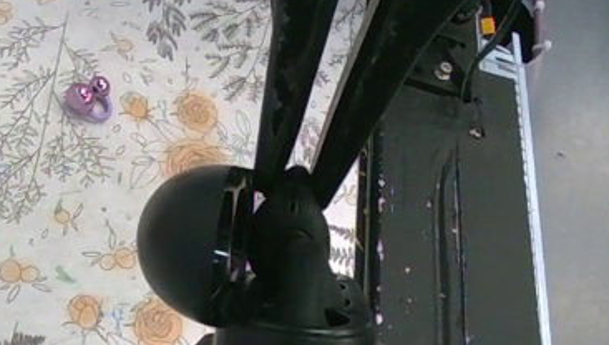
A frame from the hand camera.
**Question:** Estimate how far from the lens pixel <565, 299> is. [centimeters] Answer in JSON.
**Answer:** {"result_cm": 49.4}

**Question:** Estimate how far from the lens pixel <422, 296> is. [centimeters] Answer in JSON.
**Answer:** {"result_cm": 45.6}

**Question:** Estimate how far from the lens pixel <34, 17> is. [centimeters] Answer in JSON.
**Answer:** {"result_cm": 46.3}

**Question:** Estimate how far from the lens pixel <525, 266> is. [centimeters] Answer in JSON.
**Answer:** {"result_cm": 49.7}

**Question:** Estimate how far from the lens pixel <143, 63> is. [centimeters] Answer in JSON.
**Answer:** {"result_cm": 47.5}

